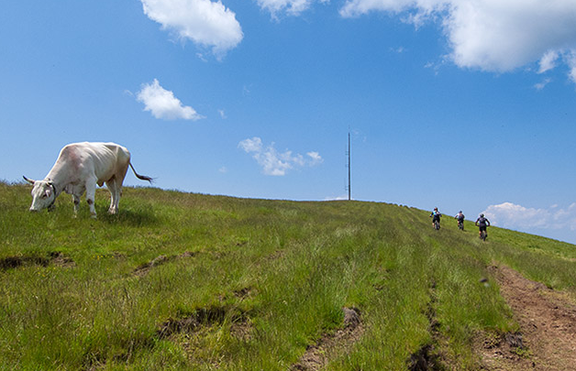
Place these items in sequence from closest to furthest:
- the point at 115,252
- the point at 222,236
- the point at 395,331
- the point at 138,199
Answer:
the point at 395,331
the point at 115,252
the point at 222,236
the point at 138,199

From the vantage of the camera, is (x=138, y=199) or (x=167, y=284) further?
(x=138, y=199)

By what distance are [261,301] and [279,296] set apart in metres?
0.34

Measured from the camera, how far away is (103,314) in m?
4.20

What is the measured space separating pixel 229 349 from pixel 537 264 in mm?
6045

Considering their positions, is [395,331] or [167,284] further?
[167,284]

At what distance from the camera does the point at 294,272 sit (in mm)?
7322

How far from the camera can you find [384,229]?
1775cm

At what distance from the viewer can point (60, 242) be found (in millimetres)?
8515

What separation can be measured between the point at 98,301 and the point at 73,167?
9396mm

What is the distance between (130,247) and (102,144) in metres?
6.96

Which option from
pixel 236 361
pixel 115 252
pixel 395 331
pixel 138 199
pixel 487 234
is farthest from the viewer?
pixel 487 234

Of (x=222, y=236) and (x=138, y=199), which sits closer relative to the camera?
(x=222, y=236)

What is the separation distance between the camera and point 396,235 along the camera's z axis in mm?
15331

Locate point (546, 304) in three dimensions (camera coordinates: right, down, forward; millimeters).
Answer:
(4909, 2270, 6477)

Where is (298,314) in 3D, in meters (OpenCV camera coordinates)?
(0.16, 2.03, 5.31)

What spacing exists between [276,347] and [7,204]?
8.57m

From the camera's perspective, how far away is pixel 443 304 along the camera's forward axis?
20.6 feet

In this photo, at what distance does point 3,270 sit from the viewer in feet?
17.4

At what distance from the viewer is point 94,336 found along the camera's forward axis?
3908 mm

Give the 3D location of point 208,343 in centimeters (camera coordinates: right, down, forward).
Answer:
(-104, 208, 442)

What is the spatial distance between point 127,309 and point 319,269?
4.18 m

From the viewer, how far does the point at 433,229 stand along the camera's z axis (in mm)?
25948
